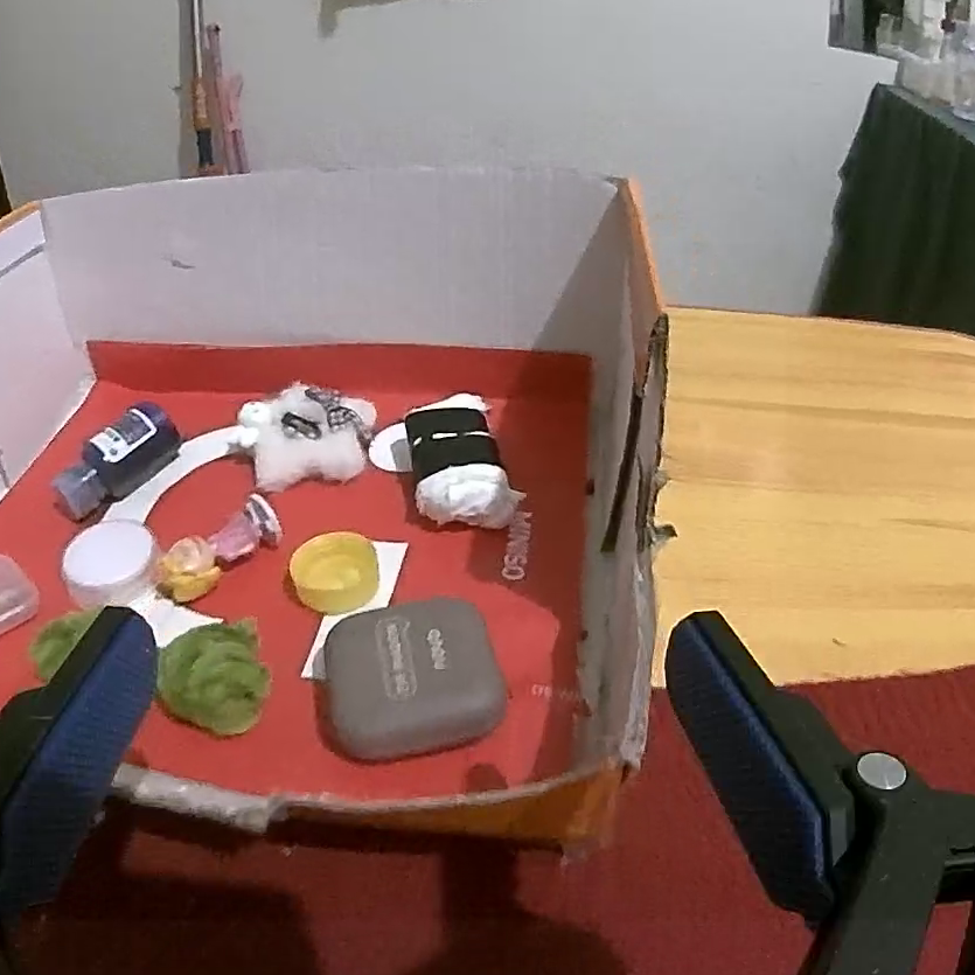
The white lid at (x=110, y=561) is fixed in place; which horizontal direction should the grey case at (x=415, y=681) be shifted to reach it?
left
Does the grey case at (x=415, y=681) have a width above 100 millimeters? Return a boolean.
false
